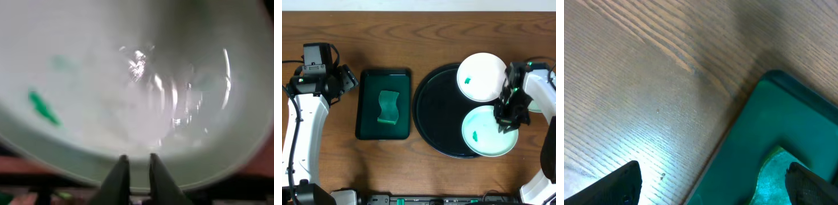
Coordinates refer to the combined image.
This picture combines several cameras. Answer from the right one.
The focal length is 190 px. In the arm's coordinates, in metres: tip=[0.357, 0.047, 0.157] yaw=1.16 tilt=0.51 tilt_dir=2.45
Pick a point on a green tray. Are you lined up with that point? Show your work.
Green tray: pixel (714, 171)
Going straight down, the gripper lands at: (694, 133)
Offset right in the picture ≈ 0.028 m
Offset up in the picture ≈ -0.051 m
Picture right, in the arm's axes = (cos(yaw), sin(yaw)) = (cos(1.16), sin(1.16)) = (0.399, 0.917)
Picture up, in the arm's axes = (-sin(yaw), cos(yaw)) = (-0.917, 0.399)
Move = offset right × picture right + offset up × picture up = 0.028 × (0.399, 0.917) + (-0.051) × (-0.917, 0.399) = (0.058, 0.005) m
Goal = tip + move = (0.357, 0.047) + (0.058, 0.005) = (0.415, 0.052) m
Distance to move = √(0.058² + 0.005²) = 0.058 m
Lined up (within 0.02 m)? 0.058 ≥ 0.02, so no
